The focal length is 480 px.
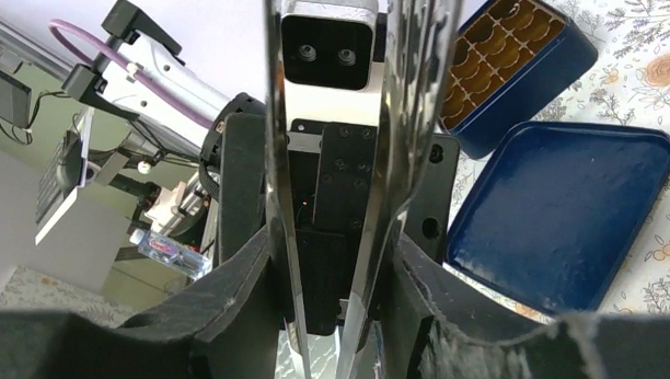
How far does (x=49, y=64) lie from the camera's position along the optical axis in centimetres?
81.1

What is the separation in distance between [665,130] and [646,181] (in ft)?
0.17

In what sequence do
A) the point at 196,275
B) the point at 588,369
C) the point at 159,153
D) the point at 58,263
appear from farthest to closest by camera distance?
the point at 58,263 > the point at 196,275 > the point at 159,153 > the point at 588,369

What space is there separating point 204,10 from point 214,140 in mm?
574

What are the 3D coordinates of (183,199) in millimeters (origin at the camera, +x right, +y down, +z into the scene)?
(-484, 32, 1512)

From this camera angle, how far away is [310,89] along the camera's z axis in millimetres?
228

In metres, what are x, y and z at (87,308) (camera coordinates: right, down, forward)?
(-1.186, 0.566, 2.270)

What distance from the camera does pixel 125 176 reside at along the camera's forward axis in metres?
1.53

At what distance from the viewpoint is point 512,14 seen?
23.66 inches

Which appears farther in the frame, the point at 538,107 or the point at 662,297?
the point at 538,107

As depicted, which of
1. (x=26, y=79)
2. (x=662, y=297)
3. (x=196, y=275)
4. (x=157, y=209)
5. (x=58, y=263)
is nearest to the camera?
(x=662, y=297)

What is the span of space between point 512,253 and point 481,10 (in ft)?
1.17

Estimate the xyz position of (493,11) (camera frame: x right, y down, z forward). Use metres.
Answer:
(0.213, -0.240, 0.627)

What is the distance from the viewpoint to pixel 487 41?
2.001 ft

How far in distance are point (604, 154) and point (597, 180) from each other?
1.07 inches

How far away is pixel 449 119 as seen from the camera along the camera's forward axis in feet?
1.92

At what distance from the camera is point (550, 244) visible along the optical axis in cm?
43.7

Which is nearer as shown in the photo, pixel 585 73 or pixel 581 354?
pixel 581 354

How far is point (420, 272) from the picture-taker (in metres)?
0.10

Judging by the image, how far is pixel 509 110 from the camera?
53.3 centimetres

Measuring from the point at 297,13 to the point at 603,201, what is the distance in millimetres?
345

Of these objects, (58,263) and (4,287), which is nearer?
(4,287)

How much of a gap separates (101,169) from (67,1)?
0.36 m
